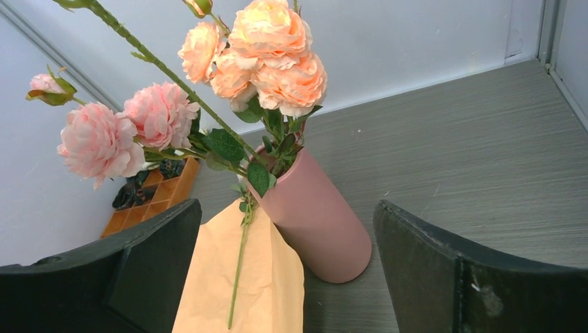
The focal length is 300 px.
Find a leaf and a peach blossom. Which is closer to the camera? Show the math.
Leaf: pixel (225, 146), depth ≈ 32.6 cm
Peach blossom: pixel (100, 152), depth ≈ 23.9 cm
Comparison: 23.9 < 32.6
Closer to the camera: peach blossom
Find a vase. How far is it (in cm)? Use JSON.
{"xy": [307, 208], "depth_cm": 38.9}
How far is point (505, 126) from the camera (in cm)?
57.5
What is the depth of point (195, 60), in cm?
33.0
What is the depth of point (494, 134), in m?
0.57
